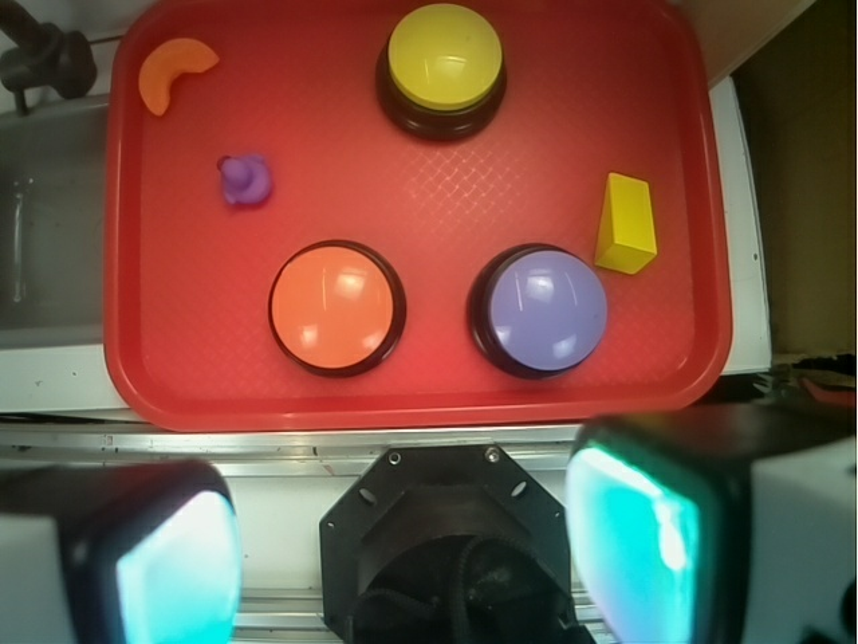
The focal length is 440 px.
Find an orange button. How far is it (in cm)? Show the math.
Pixel: (335, 305)
Edge pixels: (337, 240), (337, 376)
Size in pixels = 376 - 240 = 136 px
Physical size ≈ 7.9 cm
Depth = focal length * physical size / size in pixels = 440 * 7.9 / 136 = 25.6 cm
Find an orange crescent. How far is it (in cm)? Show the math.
Pixel: (172, 70)
Edge pixels: (140, 99), (201, 41)
Size in pixels = sqrt((201 - 140)^2 + (99 - 41)^2) = 84 px
Physical size ≈ 5.6 cm
Depth = focal length * physical size / size in pixels = 440 * 5.6 / 84 = 29.3 cm
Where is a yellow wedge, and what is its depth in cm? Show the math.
Pixel: (628, 222)
Edge pixels: (623, 272), (637, 179)
Size in pixels = sqrt((637 - 623)^2 + (272 - 179)^2) = 94 px
Physical size ≈ 6.4 cm
Depth = focal length * physical size / size in pixels = 440 * 6.4 / 94 = 30.0 cm
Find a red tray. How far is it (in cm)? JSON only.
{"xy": [443, 396], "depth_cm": 28.4}
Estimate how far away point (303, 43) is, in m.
0.29
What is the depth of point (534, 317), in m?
0.26
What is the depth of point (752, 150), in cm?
30.7
